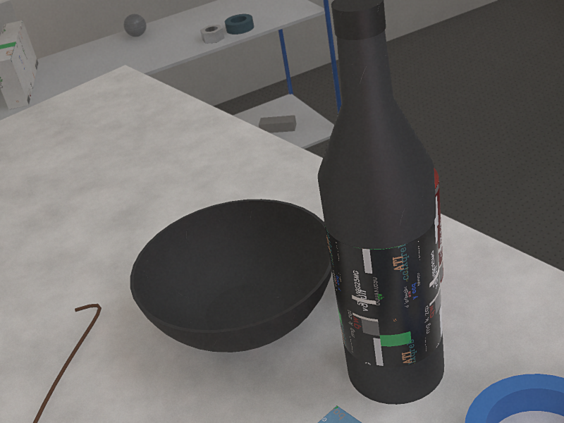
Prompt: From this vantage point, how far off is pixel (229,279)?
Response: 72.1 centimeters

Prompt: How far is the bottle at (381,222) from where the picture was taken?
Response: 48.1 centimeters

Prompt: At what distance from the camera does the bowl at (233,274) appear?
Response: 72.4 centimeters

